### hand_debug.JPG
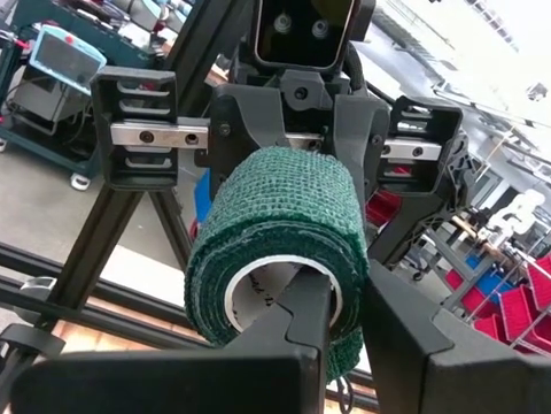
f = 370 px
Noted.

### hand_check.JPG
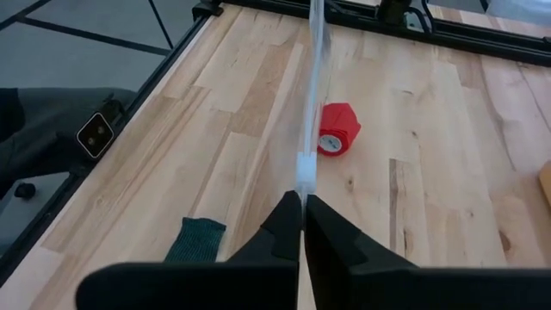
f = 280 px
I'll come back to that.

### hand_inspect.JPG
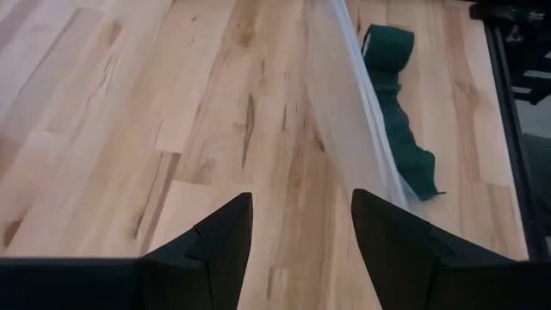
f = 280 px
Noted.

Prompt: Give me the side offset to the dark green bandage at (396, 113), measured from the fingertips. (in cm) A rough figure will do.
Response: About 13 cm right.

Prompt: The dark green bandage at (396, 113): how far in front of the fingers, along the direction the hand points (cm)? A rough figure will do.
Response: Looks like 23 cm.

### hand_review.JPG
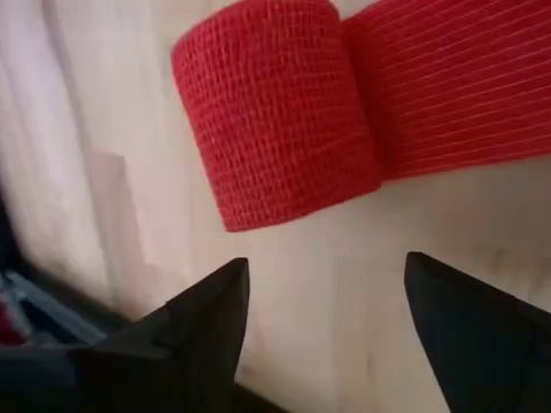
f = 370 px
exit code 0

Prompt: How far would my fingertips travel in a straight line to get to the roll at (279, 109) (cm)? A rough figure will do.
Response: I estimate 5 cm.

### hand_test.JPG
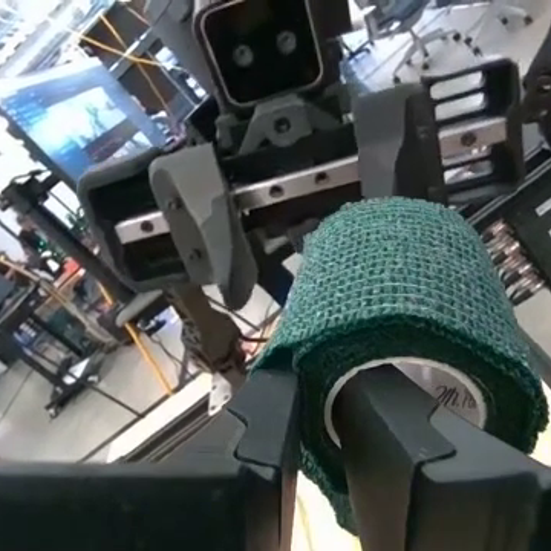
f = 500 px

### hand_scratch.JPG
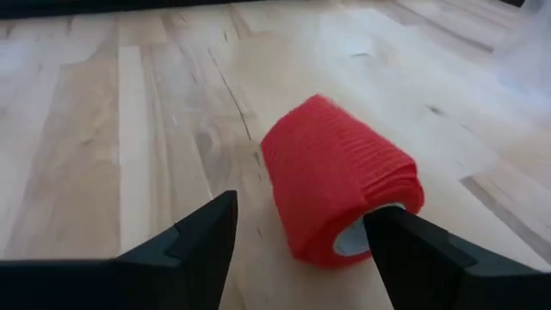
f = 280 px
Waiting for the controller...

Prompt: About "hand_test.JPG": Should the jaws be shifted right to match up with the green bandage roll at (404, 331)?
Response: Yes

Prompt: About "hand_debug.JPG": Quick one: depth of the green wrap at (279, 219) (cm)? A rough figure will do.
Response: It's roughly 8 cm from the lens.

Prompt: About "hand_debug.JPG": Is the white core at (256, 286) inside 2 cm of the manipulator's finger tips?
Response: No

